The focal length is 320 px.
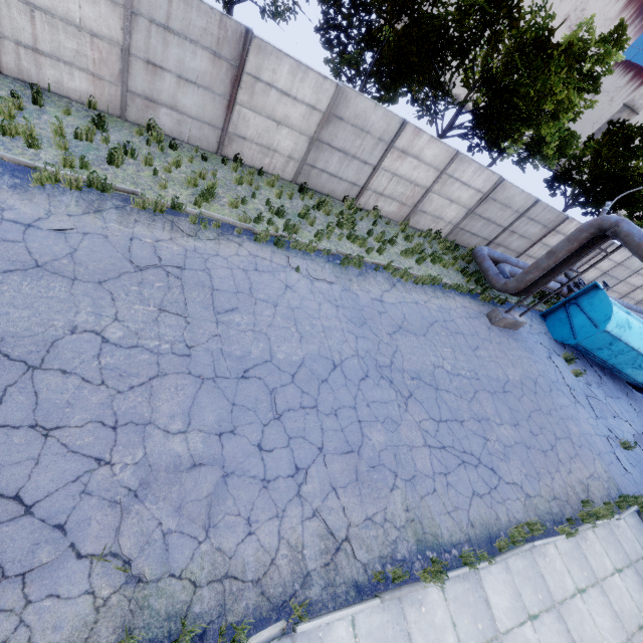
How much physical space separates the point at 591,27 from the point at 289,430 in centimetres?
2454

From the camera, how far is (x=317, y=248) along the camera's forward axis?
1072 cm

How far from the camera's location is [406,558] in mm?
5949

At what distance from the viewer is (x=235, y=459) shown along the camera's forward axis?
5.59m

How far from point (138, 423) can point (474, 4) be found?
18709 millimetres

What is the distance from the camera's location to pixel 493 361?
11.8 meters

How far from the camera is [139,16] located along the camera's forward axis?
831 centimetres

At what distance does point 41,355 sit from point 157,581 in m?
3.82

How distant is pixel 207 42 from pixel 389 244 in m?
8.84

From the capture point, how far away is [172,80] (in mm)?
9492

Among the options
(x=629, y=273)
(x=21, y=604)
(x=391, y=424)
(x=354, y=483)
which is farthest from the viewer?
(x=629, y=273)

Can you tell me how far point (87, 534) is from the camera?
419cm

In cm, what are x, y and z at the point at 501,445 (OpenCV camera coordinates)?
(513, 353, 914)

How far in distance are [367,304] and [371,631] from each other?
749 centimetres

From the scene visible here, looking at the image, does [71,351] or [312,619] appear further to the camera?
[71,351]

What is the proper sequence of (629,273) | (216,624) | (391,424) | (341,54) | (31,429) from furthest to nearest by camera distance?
(629,273), (341,54), (391,424), (31,429), (216,624)

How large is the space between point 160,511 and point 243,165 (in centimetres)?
1115

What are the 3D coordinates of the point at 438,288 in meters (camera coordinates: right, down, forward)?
(4.82, -1.34, 13.23)

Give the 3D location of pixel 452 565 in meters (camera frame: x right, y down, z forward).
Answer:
(2.56, 4.77, 6.29)

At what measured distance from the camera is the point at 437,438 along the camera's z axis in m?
8.13

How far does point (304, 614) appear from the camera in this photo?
15.6 ft

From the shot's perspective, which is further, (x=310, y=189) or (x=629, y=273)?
(x=629, y=273)

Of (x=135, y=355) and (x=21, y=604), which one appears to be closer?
(x=21, y=604)
